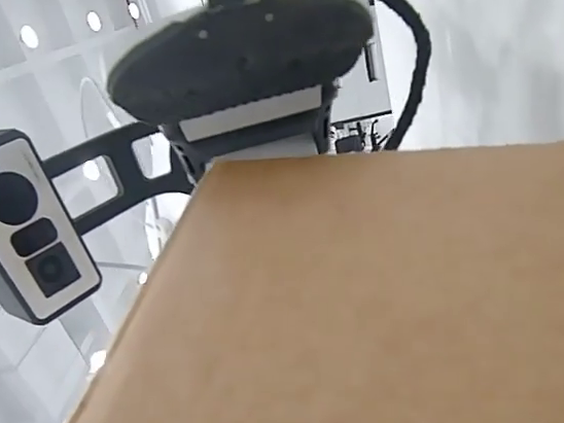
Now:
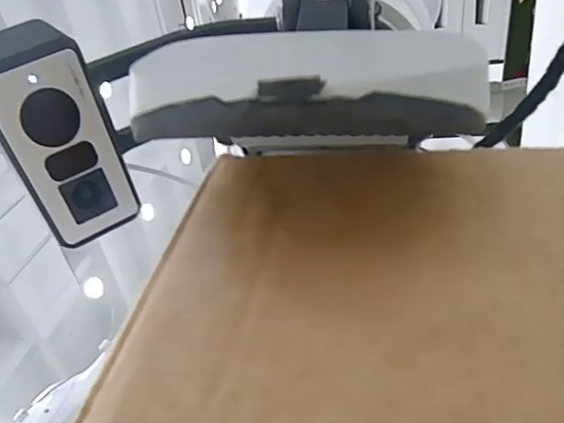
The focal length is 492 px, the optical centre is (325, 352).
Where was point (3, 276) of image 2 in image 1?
[9, 360]
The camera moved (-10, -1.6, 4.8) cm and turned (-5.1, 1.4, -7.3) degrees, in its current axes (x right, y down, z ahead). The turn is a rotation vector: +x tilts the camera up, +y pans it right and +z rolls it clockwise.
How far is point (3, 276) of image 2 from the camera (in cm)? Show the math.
Same point in image 1: (9, 360)
Lens distortion: small
With the camera's turn undone = (9, 360) rotated by (5.1, -1.4, 7.3) degrees = (-6, 274)
Parallax in x = -6 - 3 = -9 px, too small to triangulate
Estimated depth ~ 446.9 cm
